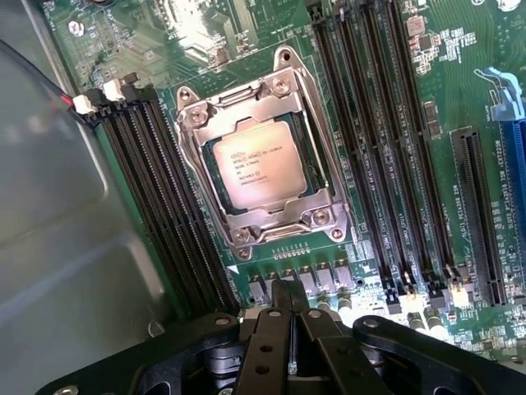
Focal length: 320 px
Input: Express the location of the cpu relative to the camera as a 3D vector in cm, with the axes being x right, y down, z forward.
Output: [-0.3, -1.9, 16.8]
